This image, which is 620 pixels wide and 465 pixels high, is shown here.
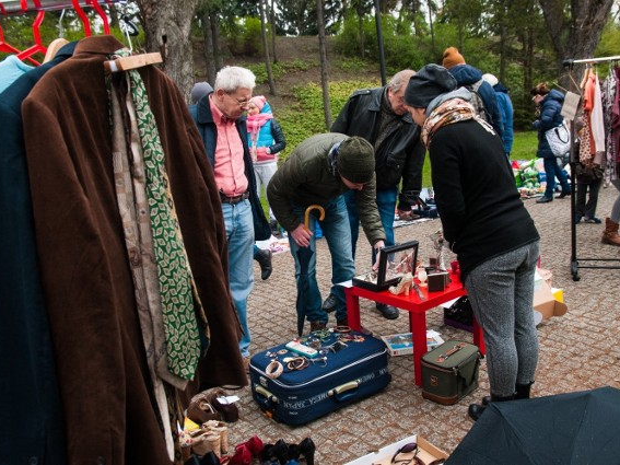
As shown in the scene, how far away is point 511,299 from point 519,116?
25.9m

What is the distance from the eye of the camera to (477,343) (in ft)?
13.8

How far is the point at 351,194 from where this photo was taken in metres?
5.02

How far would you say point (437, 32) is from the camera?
36.3m

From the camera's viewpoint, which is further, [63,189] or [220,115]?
[220,115]

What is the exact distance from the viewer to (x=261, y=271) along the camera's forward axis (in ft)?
22.2

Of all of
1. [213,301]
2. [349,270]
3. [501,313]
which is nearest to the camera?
[213,301]

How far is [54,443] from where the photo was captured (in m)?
1.42

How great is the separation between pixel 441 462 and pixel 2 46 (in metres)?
2.58

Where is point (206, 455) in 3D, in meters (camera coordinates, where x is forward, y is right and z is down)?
(2.88, -0.50, 1.07)

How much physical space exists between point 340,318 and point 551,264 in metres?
2.83

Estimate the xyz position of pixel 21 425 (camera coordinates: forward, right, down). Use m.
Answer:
(1.39, -0.66, 0.44)

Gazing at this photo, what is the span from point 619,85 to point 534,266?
11.4 ft

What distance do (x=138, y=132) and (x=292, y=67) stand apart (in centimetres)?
3075

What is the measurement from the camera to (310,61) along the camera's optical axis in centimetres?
3245

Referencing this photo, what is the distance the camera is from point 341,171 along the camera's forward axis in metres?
3.87

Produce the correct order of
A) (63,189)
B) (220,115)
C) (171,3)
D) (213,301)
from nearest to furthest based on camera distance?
(63,189)
(213,301)
(220,115)
(171,3)

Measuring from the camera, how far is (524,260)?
2.99 metres

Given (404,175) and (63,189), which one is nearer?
(63,189)

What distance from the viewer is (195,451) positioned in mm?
3064

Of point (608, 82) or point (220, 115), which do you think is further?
point (608, 82)

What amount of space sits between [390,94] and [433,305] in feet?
5.57

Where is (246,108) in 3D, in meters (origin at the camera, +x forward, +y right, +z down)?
(3.81, -0.40, -0.78)
